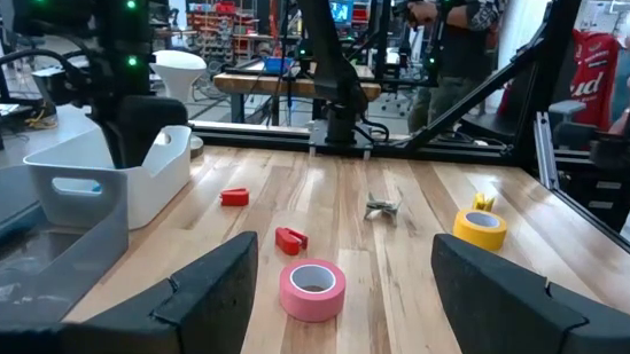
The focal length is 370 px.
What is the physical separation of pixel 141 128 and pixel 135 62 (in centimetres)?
7.5

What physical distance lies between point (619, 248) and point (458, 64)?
64.59 inches

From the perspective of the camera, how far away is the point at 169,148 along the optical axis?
0.591 meters

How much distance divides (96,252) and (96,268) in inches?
0.68

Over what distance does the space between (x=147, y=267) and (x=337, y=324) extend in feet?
0.673

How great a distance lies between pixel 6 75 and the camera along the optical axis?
3.867 meters

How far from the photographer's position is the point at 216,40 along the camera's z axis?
4.419 meters

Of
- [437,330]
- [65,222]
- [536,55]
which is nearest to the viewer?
[437,330]

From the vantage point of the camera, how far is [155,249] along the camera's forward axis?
0.410 m

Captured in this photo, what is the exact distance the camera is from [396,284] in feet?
1.221

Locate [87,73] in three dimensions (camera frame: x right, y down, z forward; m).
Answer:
(-0.229, -0.104, 0.377)

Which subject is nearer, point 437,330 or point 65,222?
point 437,330

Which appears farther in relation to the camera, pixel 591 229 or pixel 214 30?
pixel 214 30

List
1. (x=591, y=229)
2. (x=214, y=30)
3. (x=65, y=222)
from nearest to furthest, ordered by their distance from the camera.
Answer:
(x=65, y=222) → (x=591, y=229) → (x=214, y=30)

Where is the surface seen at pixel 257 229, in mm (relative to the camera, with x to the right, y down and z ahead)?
(-72, 66, 462)

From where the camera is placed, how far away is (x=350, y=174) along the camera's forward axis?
65.3 centimetres

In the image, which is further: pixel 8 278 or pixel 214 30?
pixel 214 30

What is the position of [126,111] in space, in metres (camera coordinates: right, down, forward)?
(-0.187, -0.065, 0.372)

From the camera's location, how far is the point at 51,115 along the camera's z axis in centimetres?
375.4

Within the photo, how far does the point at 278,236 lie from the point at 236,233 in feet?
0.192

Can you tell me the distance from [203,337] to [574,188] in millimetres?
862

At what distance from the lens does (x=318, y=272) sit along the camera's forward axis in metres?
0.348

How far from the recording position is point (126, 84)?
1.304ft
